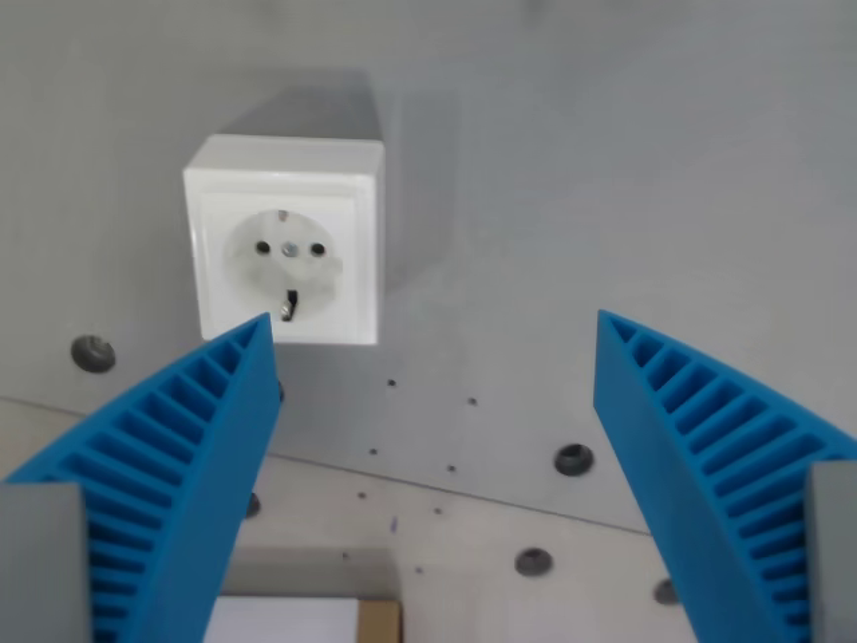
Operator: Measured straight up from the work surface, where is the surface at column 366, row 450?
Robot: 0.000 m
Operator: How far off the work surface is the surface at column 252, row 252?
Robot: 0.037 m
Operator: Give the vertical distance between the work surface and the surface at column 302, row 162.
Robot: 0.031 m
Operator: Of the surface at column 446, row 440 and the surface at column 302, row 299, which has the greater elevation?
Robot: the surface at column 302, row 299
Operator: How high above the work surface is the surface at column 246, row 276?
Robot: 0.041 m
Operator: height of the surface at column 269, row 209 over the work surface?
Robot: 0.048 m
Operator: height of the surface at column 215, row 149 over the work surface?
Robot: 0.019 m
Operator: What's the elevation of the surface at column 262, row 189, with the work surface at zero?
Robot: 0.047 m
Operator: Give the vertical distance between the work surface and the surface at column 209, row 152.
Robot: 0.023 m
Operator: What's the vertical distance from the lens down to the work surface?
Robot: 0.300 m
